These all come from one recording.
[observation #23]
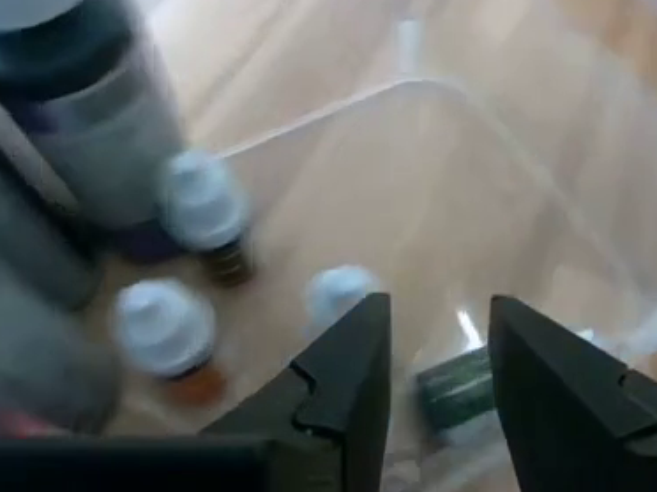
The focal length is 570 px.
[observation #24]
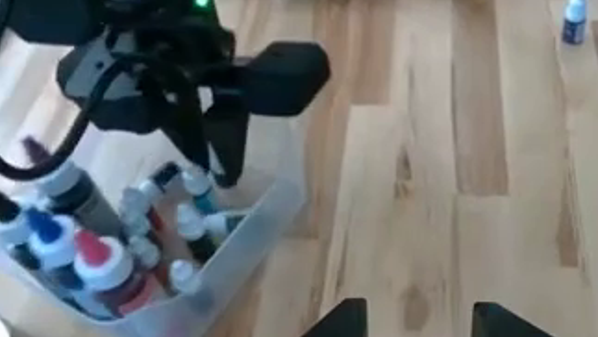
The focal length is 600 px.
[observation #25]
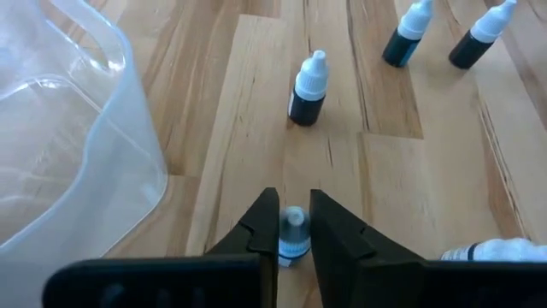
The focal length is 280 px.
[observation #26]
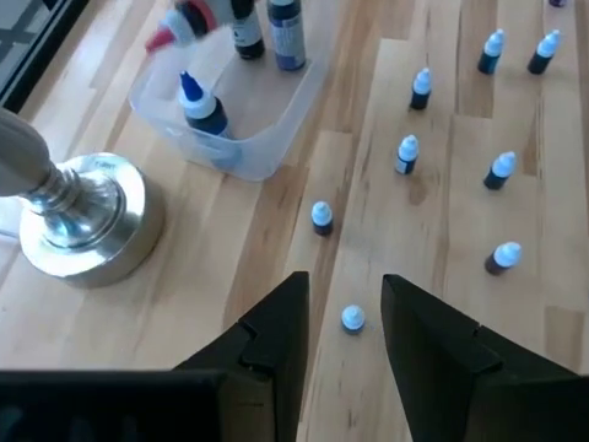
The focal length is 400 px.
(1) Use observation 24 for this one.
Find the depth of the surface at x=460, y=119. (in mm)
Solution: 516
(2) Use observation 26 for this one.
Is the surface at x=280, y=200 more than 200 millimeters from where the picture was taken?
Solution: Yes
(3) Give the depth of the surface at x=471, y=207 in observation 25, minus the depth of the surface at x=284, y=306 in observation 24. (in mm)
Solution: -265
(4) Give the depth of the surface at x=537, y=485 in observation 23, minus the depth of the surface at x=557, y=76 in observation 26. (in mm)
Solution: -350
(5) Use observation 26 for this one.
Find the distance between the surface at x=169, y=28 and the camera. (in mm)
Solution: 336
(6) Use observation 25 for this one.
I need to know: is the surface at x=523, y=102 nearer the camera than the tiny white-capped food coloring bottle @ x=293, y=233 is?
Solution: No
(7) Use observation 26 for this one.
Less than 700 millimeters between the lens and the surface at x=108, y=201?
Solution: Yes
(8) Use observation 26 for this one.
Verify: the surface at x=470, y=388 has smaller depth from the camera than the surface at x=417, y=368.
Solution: Yes
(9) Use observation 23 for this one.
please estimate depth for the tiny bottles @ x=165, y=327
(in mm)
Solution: 128
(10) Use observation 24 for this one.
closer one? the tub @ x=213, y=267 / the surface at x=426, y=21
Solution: tub @ x=213, y=267
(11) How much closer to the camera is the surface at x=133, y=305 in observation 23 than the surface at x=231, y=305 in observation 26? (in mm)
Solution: 238
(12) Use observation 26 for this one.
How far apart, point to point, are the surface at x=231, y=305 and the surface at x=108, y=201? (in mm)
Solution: 145
